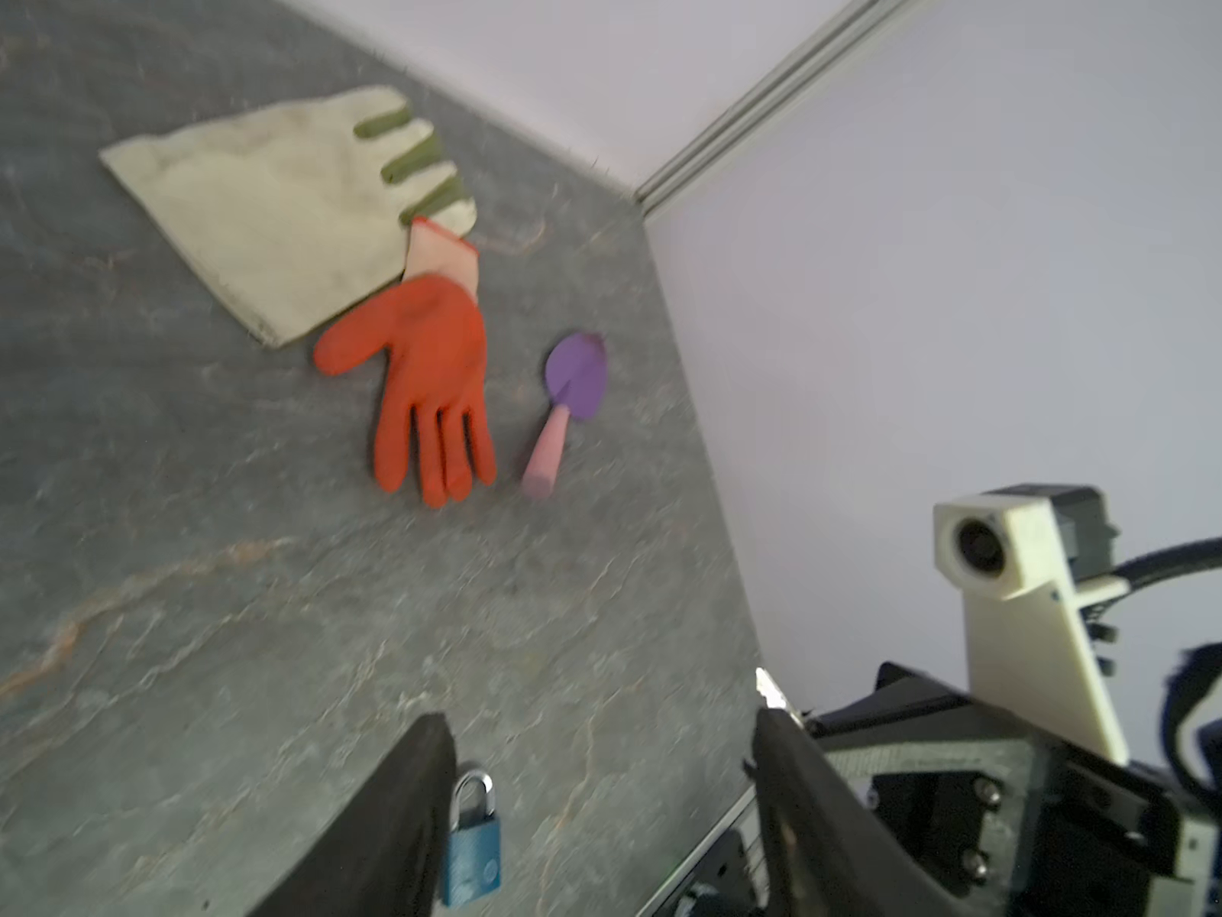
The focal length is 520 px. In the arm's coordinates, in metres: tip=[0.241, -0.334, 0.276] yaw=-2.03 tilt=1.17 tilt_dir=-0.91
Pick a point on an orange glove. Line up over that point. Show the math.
Orange glove: at (419, 319)
Where the gripper would land: (207, 763)
Gap right in the picture ≈ 0.045 m
Gap up in the picture ≈ 0.272 m
Picture right, in the arm's axes = (cos(yaw), sin(yaw)) = (cos(-2.03), sin(-2.03)) = (-0.443, -0.896)
Picture up, in the arm's axes = (-sin(yaw), cos(yaw)) = (0.896, -0.443)
Move = gap right × picture right + gap up × picture up = 0.045 × (-0.443, -0.896) + 0.272 × (0.896, -0.443) = (0.224, -0.161) m
Target = tip + move = (0.241, -0.334) + (0.224, -0.161) = (0.465, -0.495) m
Distance to move = √(0.224² + (-0.161)²) = 0.276 m
Already lined up (within 0.02 m)? 0.276 ≥ 0.02, so no
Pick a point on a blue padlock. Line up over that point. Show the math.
Blue padlock: at (475, 854)
Where the gripper would land: (207, 763)
Gap right in the picture ≈ 0.150 m
Gap up in the picture ≈ -0.045 m
Picture right, in the arm's axes = (cos(yaw), sin(yaw)) = (cos(-2.03), sin(-2.03)) = (-0.443, -0.896)
Picture up, in the arm's axes = (-sin(yaw), cos(yaw)) = (0.896, -0.443)
Move = gap right × picture right + gap up × picture up = 0.150 × (-0.443, -0.896) + (-0.045) × (0.896, -0.443) = (-0.107, -0.114) m
Target = tip + move = (0.241, -0.334) + (-0.107, -0.114) = (0.134, -0.448) m
Distance to move = √((-0.107)² + (-0.114)²) = 0.156 m
Already lined up (within 0.02 m)? 0.156 ≥ 0.02, so no
